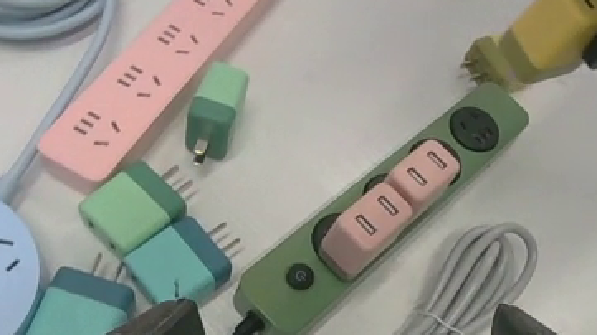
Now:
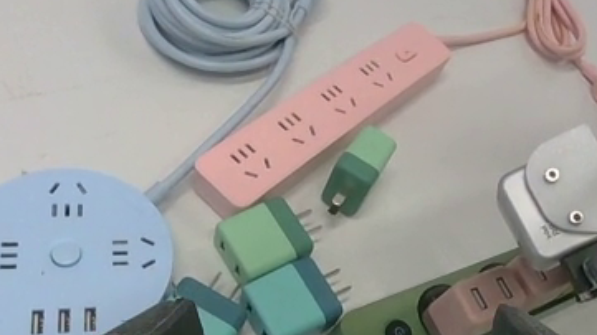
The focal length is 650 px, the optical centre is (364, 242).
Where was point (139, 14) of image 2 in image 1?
out of view
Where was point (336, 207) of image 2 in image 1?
[201, 155]
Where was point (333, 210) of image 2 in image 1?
[199, 159]
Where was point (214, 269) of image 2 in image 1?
[92, 252]
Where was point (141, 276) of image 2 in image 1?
[8, 280]
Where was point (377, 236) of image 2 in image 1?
[253, 174]
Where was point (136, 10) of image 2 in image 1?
out of view
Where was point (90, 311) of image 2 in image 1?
out of view
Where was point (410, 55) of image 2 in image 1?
out of view
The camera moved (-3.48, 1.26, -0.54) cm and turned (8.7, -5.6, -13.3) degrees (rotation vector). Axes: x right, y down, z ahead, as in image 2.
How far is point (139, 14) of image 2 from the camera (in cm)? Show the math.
Same point in image 1: out of view, so can't triangulate
Estimated depth ≈ 45.2 cm
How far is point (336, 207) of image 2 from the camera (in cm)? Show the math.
Same point in image 1: (201, 155)
Lens distortion: small
With the camera's turn undone = (201, 155) rotated by (-8.7, 5.6, 13.3) degrees = (281, 227)
Disparity in x = 281 − 336 = -55 px
Pixels from centre = 281 − 364 = -83 px
Depth = (focal length × move right − pixels from centre × move ahead) ÷ disparity = (650 × (-3.48) − (-83) × (-0.54)) ÷ (-55) = (-2262 − 44.82) ÷ (-55) = -2306.82 ÷ (-55) = 41.9 cm
